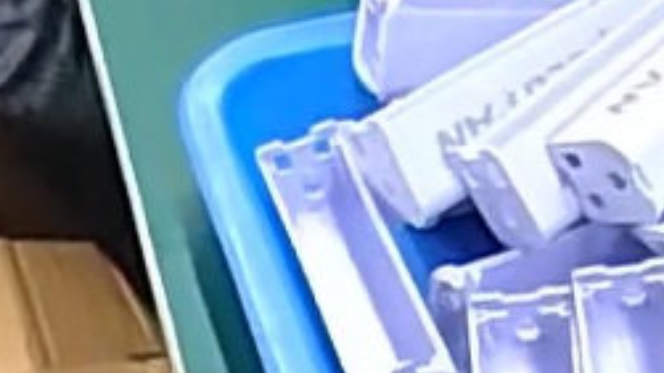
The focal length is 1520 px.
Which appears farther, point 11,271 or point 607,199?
point 11,271

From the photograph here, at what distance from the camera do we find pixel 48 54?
106.8 centimetres

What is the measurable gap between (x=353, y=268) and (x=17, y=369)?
0.399m

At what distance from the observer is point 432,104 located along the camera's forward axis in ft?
1.357

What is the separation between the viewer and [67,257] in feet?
3.183

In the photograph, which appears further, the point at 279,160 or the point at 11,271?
the point at 11,271

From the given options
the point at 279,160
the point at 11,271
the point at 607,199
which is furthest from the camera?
the point at 11,271

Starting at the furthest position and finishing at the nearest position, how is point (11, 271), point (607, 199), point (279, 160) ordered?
point (11, 271)
point (279, 160)
point (607, 199)

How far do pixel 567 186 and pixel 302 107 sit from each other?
10.9 centimetres

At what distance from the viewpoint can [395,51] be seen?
0.462 meters

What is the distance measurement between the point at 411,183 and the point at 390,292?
0.215 feet

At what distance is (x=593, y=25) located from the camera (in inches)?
16.82

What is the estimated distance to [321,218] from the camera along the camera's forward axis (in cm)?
45.8

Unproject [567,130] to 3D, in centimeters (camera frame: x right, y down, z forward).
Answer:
(6.0, -1.4, 38.7)

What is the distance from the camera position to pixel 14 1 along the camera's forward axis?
1040 mm

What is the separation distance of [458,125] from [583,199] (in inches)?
1.66

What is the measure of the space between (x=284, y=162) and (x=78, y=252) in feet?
1.832

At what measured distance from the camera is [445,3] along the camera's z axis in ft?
1.508

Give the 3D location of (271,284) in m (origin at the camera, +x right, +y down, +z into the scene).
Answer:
(-0.016, 0.026, 0.406)

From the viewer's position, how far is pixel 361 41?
466 millimetres

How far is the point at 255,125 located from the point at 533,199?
0.331 feet

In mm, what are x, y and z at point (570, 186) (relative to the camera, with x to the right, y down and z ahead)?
(61, 0, 388)
